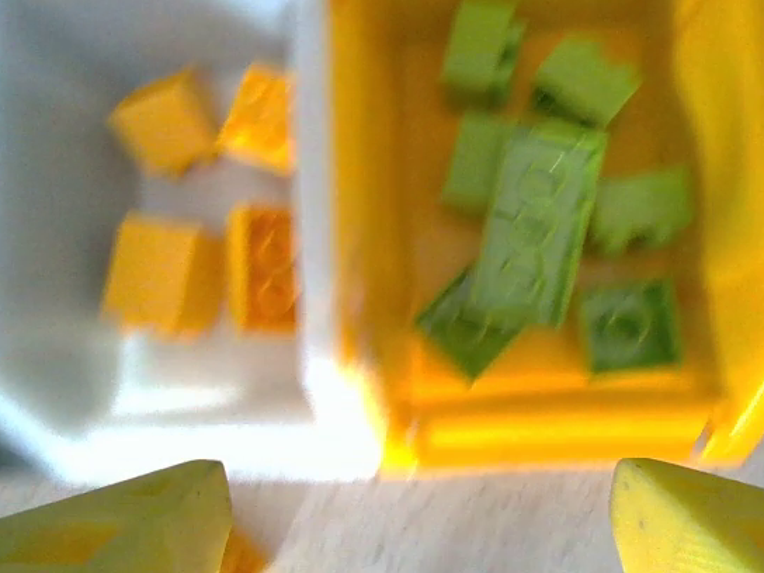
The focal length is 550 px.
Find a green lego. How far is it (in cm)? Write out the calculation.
Location: (579, 84)
Edge pixels: (545, 62), (618, 111)
Span in pixels = √((618 - 545)² + (111 - 62)²) = 88 px
Physical span ≈ 3.1 cm
Distance from the camera = focal length × physical span / span in pixels = 550 × 3.1 / 88 = 19.4 cm
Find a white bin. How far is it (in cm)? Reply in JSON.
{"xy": [76, 21], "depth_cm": 19.8}
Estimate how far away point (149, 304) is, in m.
0.204
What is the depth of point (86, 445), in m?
0.191
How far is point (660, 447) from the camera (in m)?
0.175
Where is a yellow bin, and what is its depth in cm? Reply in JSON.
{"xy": [681, 10], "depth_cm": 17.7}
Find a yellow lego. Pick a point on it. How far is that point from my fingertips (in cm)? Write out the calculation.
Where the fingertips would meet: at (418, 487), depth ≈ 9.3 cm
Yellow lego: at (163, 124), depth ≈ 21.8 cm
Ahead = object depth - fingertip depth = 21.8 - 9.3 = 12.5 cm
Right of the fingertips ≈ -10.0 cm
Down from the fingertips ≈ -9.8 cm
Distance = √(ahead² + right² + down²) = √(12.5² + (-10.0)² + (-9.8)²) = 18.8 cm
